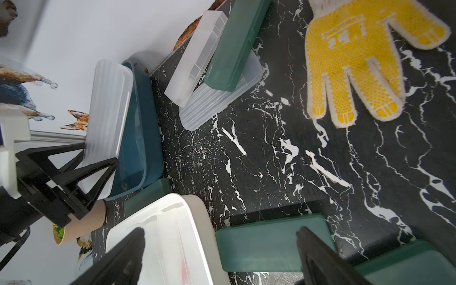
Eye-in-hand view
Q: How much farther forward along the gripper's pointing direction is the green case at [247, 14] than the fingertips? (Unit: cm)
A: approx. 30 cm
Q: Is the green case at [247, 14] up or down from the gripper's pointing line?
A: up
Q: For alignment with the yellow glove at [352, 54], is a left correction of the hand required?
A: nope
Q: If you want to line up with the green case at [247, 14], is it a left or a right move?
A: right
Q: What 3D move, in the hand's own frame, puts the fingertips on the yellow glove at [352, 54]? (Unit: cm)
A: right: 19 cm, up: 9 cm, forward: 21 cm
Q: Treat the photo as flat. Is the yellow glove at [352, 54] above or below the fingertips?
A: above
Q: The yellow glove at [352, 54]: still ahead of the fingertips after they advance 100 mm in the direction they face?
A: yep
